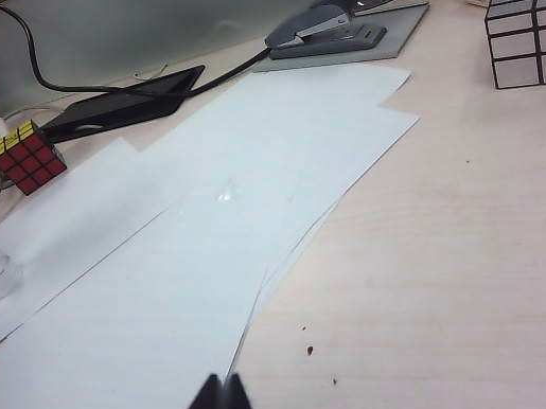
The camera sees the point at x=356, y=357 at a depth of 0.251 meters.
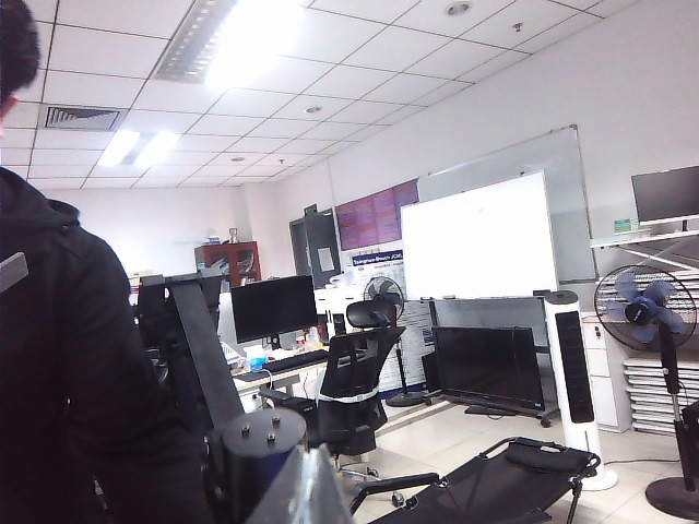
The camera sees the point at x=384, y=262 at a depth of 5.059 meters.
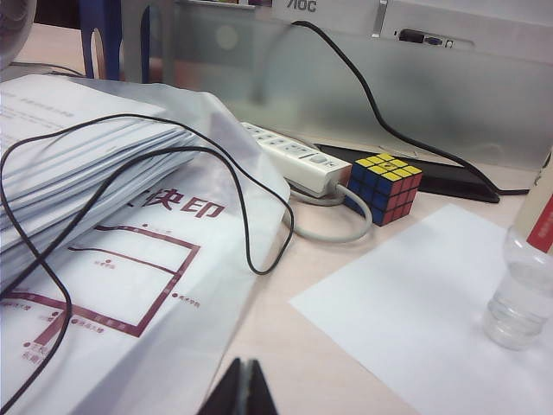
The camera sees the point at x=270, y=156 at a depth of 0.490 meters.
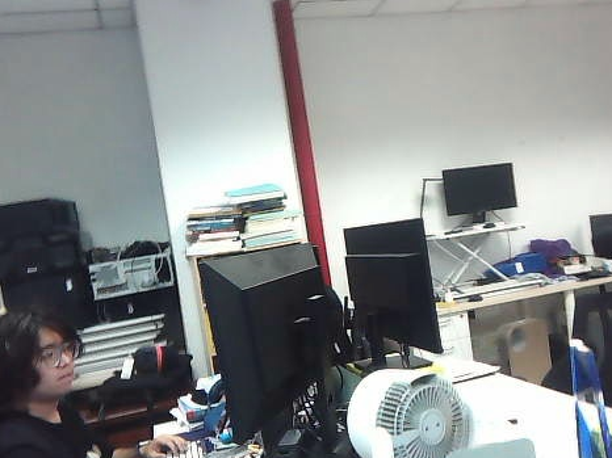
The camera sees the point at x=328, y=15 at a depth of 4.134 meters.
